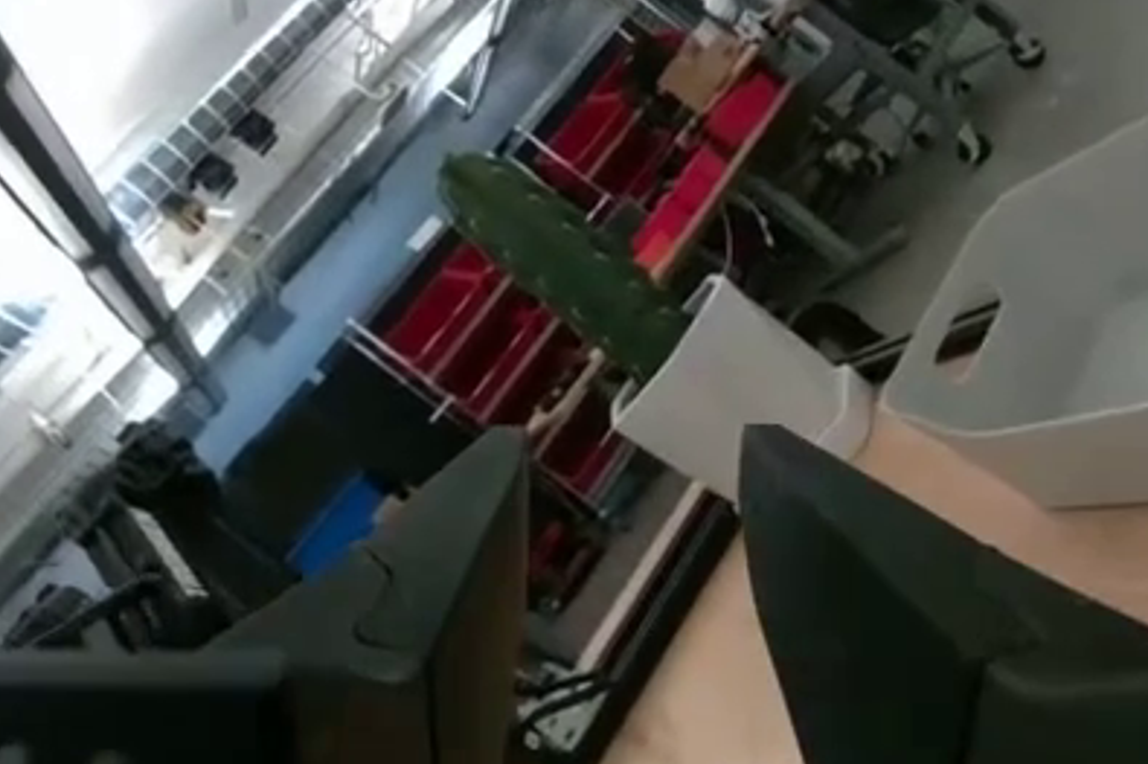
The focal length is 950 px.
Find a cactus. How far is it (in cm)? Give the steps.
Location: (518, 222)
Endpoints: (530, 292), (587, 222)
Apparent size = sqrt((587 - 530)**2 + (292 - 222)**2) = 90 px
True size ~ 6.2 cm
Distance = focal length * true size / apparent size = 950 * 6.2 / 90 = 65.4 cm
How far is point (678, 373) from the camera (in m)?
0.601
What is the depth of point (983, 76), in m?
4.080
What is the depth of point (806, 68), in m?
3.685
